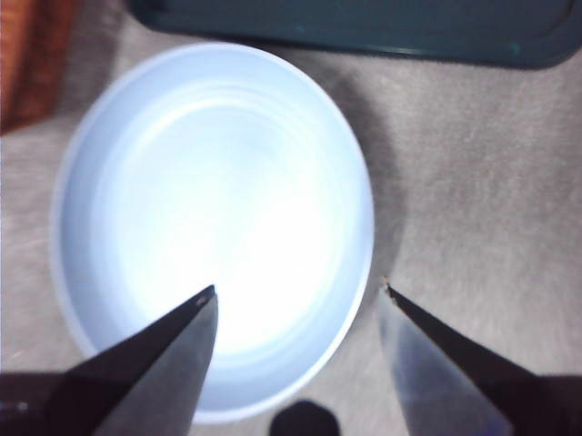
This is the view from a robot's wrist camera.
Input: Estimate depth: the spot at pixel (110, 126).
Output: It's roughly 25.2 cm from the lens.
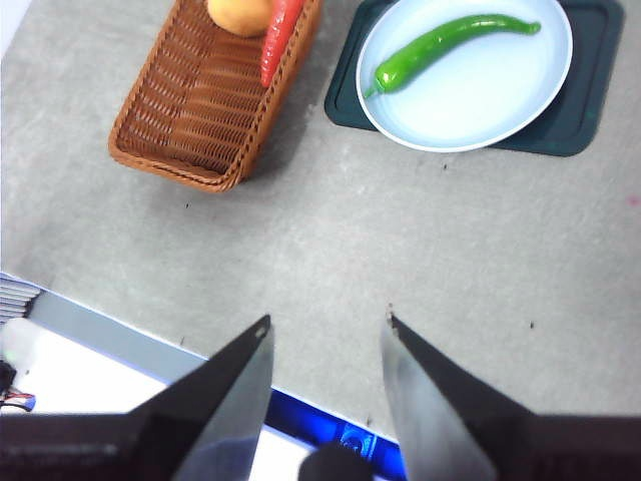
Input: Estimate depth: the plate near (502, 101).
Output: It's roughly 43.2 cm from the lens.
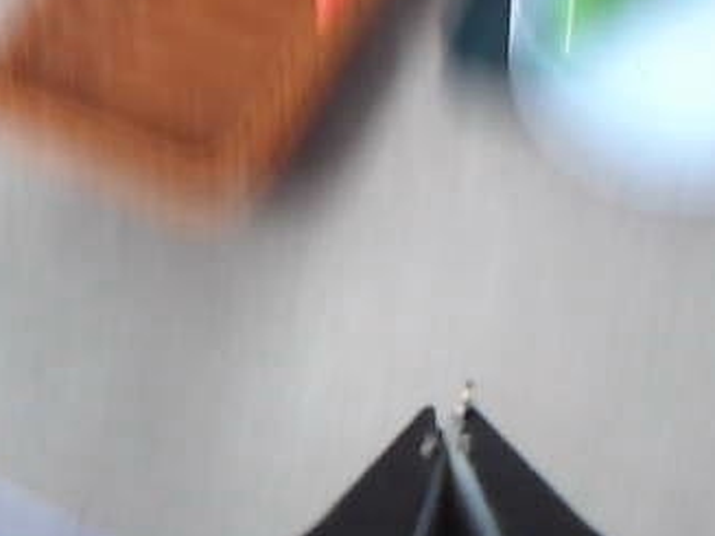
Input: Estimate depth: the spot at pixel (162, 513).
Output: It's roughly 49.3 cm from the lens.
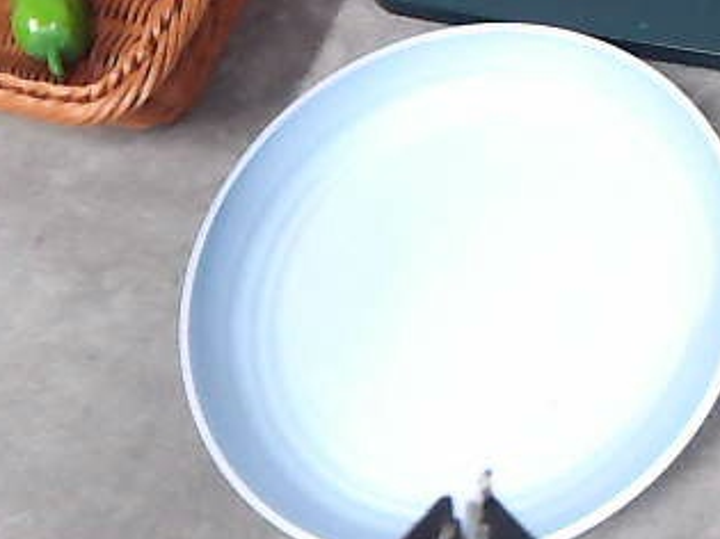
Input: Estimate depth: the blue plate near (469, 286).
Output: It's roughly 36.6 cm from the lens.
